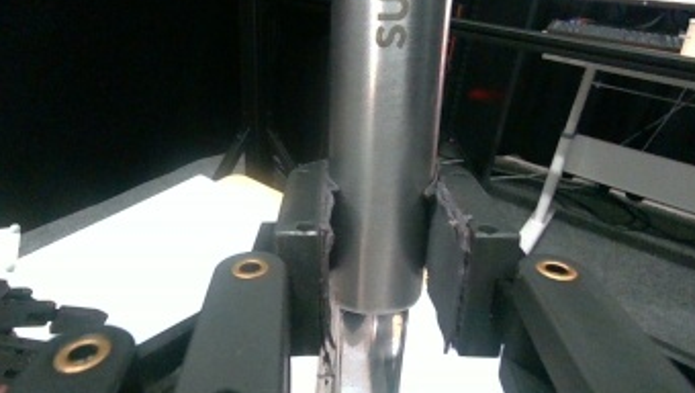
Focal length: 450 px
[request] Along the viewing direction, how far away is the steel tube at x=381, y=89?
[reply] 8.7 cm, roughly.
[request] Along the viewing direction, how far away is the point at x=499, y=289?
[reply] 7.6 cm, roughly.
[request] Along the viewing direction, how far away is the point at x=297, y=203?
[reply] 8.4 cm, roughly.
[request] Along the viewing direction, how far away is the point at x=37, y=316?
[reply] 35.5 cm, roughly.
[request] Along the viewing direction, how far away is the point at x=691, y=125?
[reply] 158.0 cm, roughly.
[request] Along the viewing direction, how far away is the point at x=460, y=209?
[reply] 8.3 cm, roughly.
